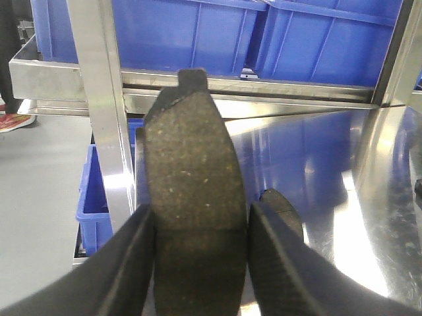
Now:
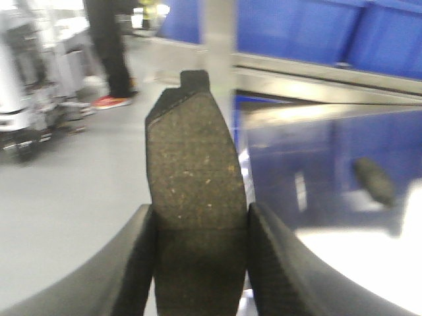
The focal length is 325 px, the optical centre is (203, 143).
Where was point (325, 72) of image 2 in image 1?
[230, 84]
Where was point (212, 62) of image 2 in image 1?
[95, 85]
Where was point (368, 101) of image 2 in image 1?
[274, 113]
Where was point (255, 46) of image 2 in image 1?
[152, 60]
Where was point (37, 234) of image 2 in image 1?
out of view
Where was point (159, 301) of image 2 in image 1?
on the gripper
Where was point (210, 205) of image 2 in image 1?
moved
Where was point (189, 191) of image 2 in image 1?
moved
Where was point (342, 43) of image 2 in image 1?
[245, 51]
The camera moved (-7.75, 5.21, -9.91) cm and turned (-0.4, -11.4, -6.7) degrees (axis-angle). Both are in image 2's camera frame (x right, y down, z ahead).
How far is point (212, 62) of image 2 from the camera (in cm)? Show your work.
In image 1: (95, 85)
Lens distortion: small
Corrected for the turn = (95, 85) rotated by (0.4, 11.4, 6.7) degrees = (170, 77)
Parallax in x = 170 − 212 = -42 px
Pixels from centre = 170 − 203 = -33 px
Depth = (focal length × move right − pixels from centre × move ahead) / parallax = (325 × (-7.75) − (-33) × (-9.91)) / (-42) = (-2518.75 − 327.03) / (-42) = -2845.78 / (-42) = 67.8 cm
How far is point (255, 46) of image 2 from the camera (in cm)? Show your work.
In image 1: (152, 60)
Lens distortion: small
Corrected for the turn = (152, 60) rotated by (0.4, 11.4, 6.7) degrees = (227, 57)
Parallax in x = 227 − 255 = -28 px
Pixels from centre = 227 − 203 = 24 px
Depth = (focal length × move right − pixels from centre × move ahead) / parallax = (325 × (-7.75) − 24 × (-9.91)) / (-28) = (-2518.75 − (-237.84)) / (-28) = -2280.91 / (-28) = 81.5 cm
